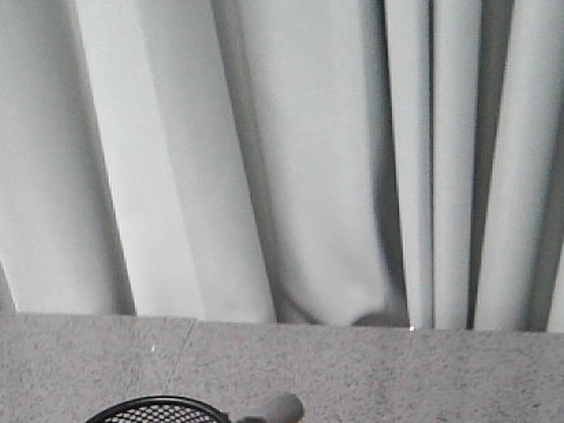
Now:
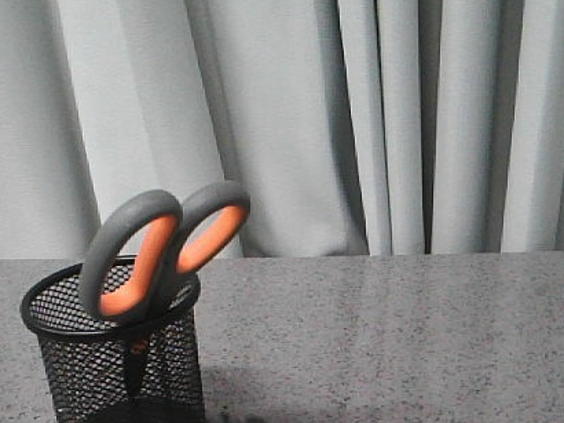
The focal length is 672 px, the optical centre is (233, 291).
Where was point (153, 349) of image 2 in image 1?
out of view
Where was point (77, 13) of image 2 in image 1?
[107, 74]
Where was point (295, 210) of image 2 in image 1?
[331, 270]
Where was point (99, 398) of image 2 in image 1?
out of view
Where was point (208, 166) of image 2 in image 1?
[243, 232]
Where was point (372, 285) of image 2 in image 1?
[414, 372]
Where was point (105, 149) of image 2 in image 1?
[134, 210]
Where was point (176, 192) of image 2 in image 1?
[209, 257]
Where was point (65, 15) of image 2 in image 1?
[94, 76]
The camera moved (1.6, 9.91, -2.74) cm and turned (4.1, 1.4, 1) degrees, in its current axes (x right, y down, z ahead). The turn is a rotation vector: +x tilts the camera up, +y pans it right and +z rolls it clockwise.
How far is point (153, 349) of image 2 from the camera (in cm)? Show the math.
Match in image 1: out of view, so can't triangulate
Estimated depth ≈ 31.3 cm
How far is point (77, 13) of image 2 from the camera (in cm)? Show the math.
Match in image 1: (107, 74)
Lens distortion: small
With the camera's turn undone = (107, 74) rotated by (-4.1, -1.4, -1) degrees = (89, 127)
Parallax in y = 127 − 13 = 114 px
Pixels from centre = 127 − 291 = -164 px
Depth = (focal length × move down − pixels from centre × move ahead) ÷ parallax = (672 × 9.91 − (-164) × (-2.74)) ÷ 114 = (6659.52 − 449.36) ÷ 114 = 6210.16 ÷ 114 = 54.5 cm
